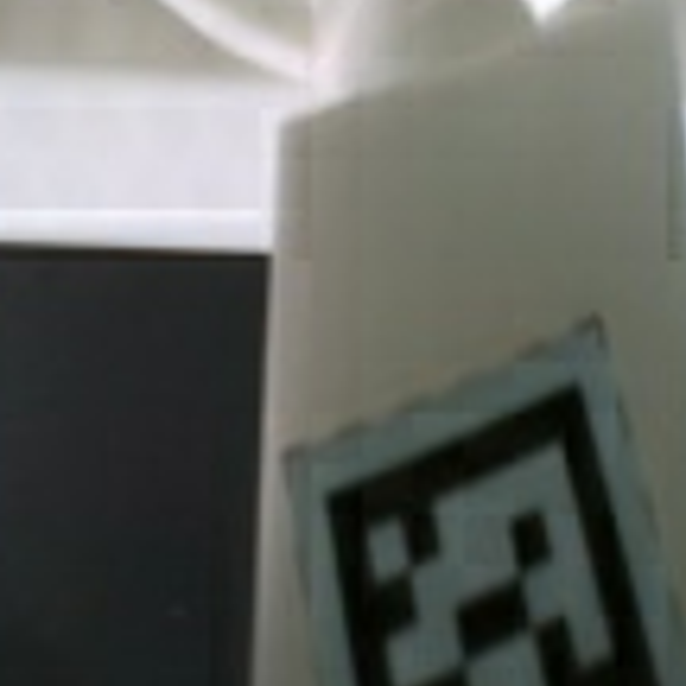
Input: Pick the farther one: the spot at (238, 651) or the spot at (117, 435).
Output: The spot at (238, 651)
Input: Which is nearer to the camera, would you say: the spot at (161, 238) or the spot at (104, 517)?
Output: The spot at (161, 238)
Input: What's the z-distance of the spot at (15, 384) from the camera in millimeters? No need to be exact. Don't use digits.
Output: Two hundred twenty-seven millimetres
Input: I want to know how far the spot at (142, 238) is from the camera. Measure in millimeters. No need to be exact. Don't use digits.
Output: One hundred sixty-six millimetres
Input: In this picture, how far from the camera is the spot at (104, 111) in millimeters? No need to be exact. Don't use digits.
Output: One hundred fifty-seven millimetres
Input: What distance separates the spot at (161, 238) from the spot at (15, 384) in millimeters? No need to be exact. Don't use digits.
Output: Seventy-five millimetres
